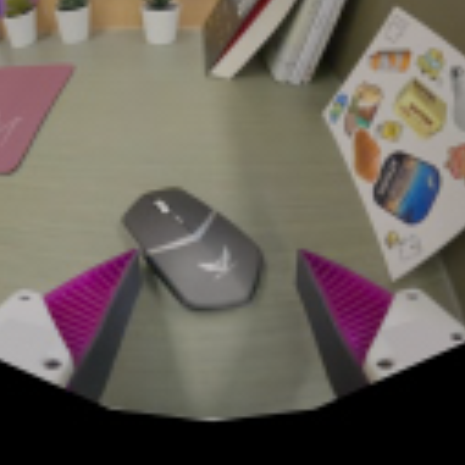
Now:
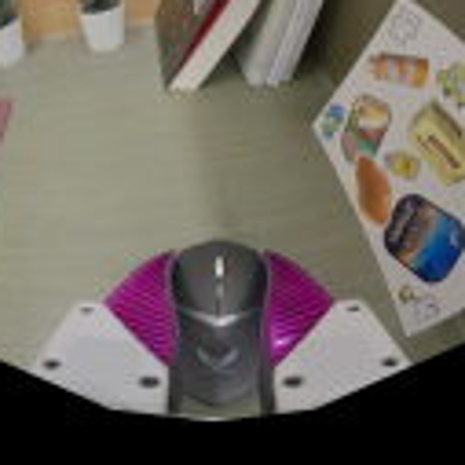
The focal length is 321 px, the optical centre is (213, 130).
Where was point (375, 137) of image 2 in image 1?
[369, 113]
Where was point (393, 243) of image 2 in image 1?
[381, 195]
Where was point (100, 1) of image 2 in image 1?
[161, 2]
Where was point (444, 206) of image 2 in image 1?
[422, 156]
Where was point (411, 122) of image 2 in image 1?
[397, 97]
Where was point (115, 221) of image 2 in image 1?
[152, 152]
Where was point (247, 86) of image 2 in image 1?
[273, 81]
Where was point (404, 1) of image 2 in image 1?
[397, 11]
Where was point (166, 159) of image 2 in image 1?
[200, 118]
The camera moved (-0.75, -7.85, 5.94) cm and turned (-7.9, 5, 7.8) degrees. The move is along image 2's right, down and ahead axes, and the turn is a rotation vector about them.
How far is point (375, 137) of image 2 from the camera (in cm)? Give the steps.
Match in image 1: (369, 113)
Lens distortion: too large to triangulate
Depth ≈ 22.4 cm
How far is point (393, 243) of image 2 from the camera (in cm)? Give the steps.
Match in image 1: (381, 195)
Lens distortion: too large to triangulate
Depth ≈ 19.2 cm
